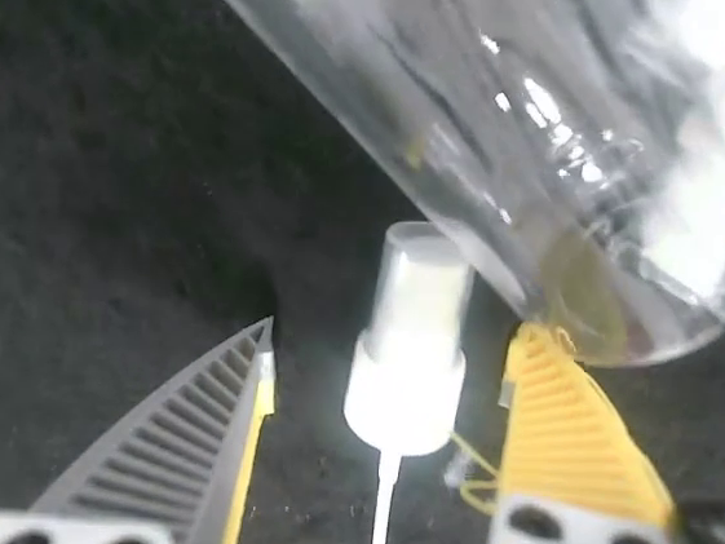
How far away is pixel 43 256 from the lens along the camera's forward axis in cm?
12.4

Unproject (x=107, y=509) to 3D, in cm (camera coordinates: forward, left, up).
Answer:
(7.9, 3.4, -3.2)

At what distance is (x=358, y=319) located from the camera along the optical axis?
141mm

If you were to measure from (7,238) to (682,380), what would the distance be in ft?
0.544

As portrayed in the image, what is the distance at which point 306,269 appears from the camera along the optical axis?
0.133 meters

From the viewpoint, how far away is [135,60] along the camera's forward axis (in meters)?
0.108

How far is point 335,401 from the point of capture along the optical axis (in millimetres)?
153

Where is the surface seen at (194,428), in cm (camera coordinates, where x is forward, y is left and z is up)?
(9.8, 2.8, -2.6)

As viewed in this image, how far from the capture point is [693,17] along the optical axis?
0.095 m

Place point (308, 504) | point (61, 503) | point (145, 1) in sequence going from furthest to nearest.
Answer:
point (308, 504), point (145, 1), point (61, 503)

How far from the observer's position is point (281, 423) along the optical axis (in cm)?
15.5

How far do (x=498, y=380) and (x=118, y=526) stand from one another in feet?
0.342

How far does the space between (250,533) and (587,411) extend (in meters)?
0.114

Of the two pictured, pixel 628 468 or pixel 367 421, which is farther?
pixel 367 421

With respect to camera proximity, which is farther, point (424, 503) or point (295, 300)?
point (424, 503)

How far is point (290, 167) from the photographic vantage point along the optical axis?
12.2 cm

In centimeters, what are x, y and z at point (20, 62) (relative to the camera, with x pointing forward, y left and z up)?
(10.6, 6.4, 3.9)

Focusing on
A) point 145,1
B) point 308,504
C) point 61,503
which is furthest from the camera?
point 308,504

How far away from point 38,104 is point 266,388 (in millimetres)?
71

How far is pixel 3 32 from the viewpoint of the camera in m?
0.104

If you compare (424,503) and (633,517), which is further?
(424,503)

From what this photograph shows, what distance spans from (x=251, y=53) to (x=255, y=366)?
6.0 cm
